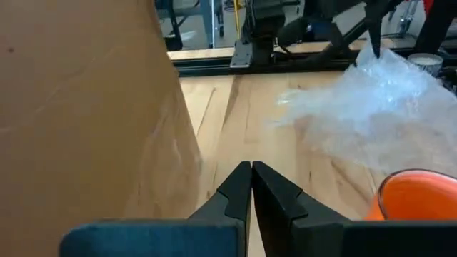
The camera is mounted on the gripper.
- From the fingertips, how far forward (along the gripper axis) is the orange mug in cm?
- 8cm
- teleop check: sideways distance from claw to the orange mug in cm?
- 16cm to the right
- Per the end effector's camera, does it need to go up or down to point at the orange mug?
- down
